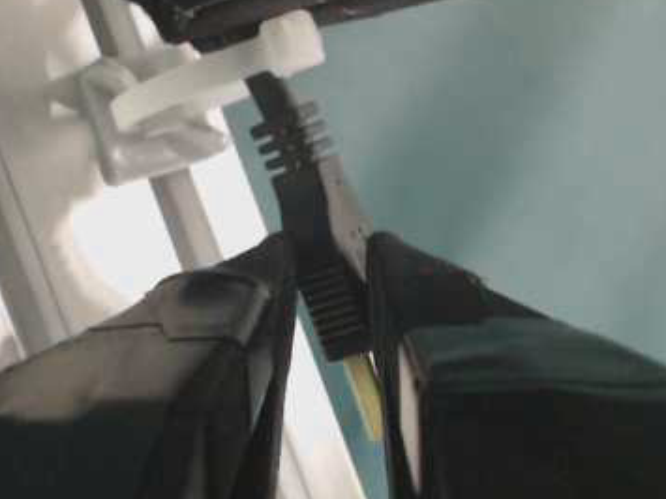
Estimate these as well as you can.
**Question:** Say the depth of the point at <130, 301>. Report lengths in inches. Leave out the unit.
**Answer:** 7.5

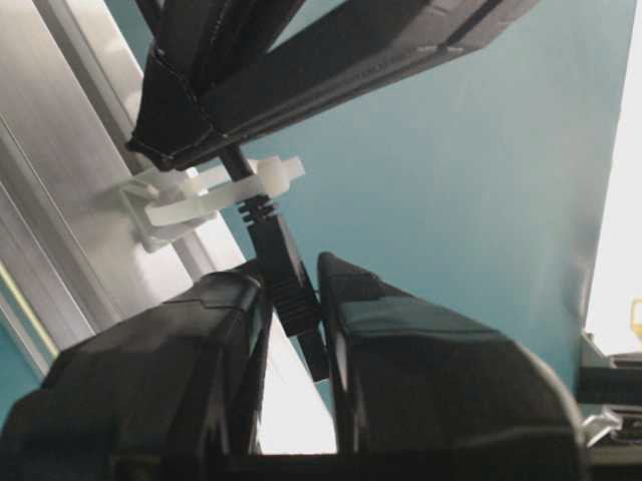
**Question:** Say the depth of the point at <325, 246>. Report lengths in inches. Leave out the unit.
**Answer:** 9.5

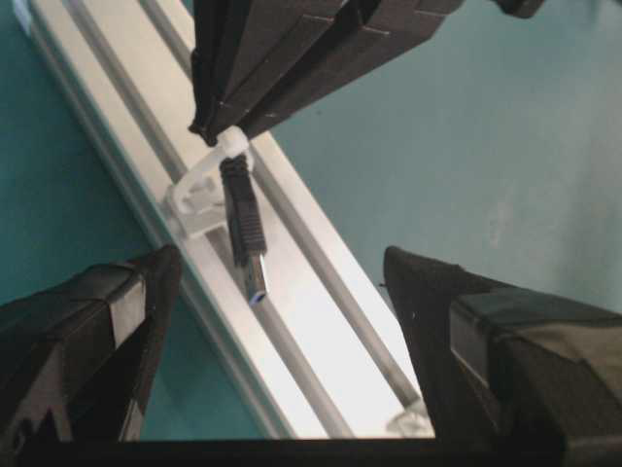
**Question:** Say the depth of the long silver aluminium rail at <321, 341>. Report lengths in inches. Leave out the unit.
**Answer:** 8.5

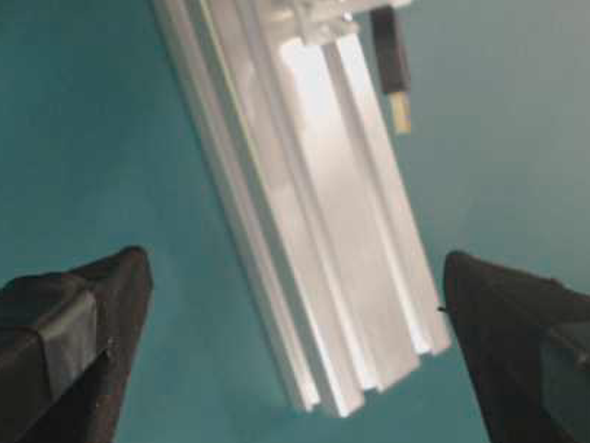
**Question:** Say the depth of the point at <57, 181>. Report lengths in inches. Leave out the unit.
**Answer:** 11.3

